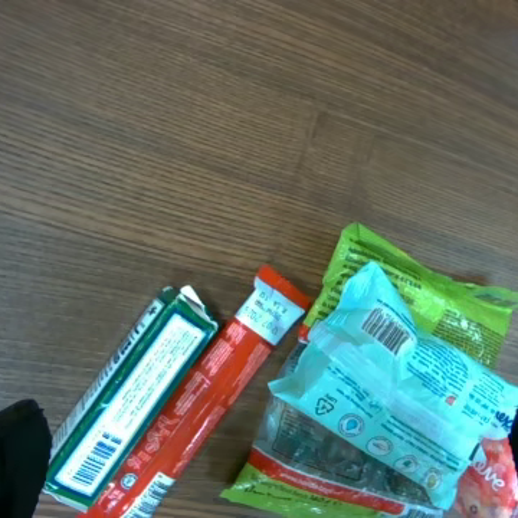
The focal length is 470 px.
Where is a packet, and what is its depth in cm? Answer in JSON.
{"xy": [274, 308], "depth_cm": 24.1}
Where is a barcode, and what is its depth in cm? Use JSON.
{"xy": [386, 330], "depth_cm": 22.6}
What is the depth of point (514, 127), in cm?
30.3
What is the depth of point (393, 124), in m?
0.27
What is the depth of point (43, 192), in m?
0.21
